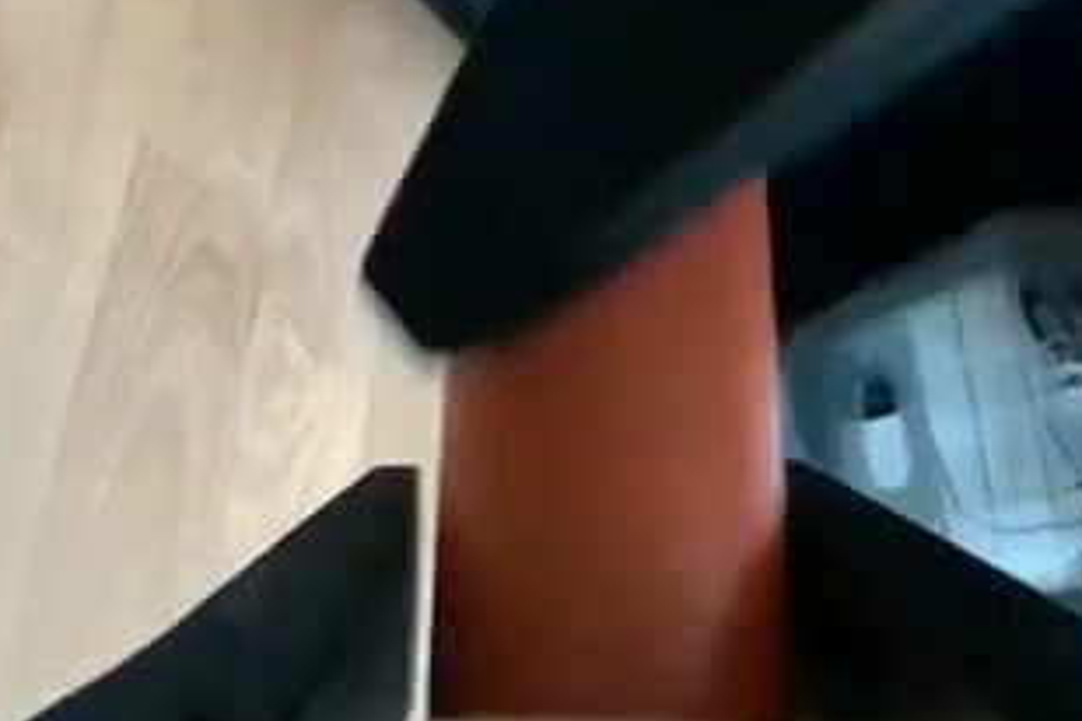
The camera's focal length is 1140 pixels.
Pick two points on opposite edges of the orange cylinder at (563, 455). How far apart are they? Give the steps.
Real span ≈ 2.7 cm
Edge pixels: (446, 455), (779, 455)
Span in pixels = 779 − 446 = 333 px
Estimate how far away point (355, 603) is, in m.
0.075
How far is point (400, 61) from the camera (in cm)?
38.7
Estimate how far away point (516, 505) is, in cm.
8.6
